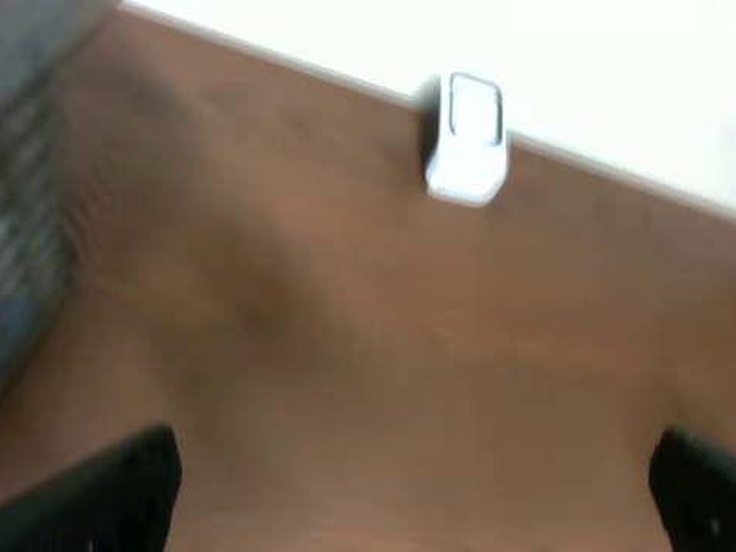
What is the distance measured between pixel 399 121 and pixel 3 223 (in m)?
0.431

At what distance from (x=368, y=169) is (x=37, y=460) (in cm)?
40.8

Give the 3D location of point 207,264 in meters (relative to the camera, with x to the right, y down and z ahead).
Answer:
(-0.142, -0.010, 0.461)

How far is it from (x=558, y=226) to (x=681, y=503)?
62.3cm

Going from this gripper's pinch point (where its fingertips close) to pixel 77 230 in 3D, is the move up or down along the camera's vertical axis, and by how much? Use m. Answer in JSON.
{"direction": "up", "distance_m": 0.072}

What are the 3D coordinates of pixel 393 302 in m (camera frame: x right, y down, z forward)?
(0.027, 0.027, 0.508)

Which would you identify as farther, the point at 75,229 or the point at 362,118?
the point at 362,118

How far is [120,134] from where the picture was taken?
1.628 ft

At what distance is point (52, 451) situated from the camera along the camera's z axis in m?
0.356

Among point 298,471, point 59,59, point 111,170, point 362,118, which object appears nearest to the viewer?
point 298,471

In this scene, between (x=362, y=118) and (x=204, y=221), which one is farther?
(x=362, y=118)

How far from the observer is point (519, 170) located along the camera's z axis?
2.246ft

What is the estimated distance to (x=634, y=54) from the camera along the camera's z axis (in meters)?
0.582

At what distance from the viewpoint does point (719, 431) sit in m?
0.581

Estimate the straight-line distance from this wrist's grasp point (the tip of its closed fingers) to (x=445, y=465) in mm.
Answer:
379

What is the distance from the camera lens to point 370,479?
0.416m

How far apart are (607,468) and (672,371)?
190 mm

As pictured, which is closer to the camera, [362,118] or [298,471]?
[298,471]

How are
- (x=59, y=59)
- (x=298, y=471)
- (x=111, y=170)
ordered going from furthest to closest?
(x=59, y=59) > (x=111, y=170) > (x=298, y=471)

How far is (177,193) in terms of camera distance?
0.485 m

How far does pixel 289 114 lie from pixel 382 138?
0.116 metres

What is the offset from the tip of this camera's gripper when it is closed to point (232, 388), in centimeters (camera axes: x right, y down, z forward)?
(-11.6, 5.8, 32.0)

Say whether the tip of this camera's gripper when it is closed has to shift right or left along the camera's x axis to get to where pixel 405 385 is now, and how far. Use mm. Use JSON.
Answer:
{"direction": "right", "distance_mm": 29}

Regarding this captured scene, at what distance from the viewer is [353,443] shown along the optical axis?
42.5cm

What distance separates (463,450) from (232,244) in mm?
288

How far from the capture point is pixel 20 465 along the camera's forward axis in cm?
34.7

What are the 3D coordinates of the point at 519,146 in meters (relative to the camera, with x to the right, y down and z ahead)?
(0.222, -0.190, 0.713)
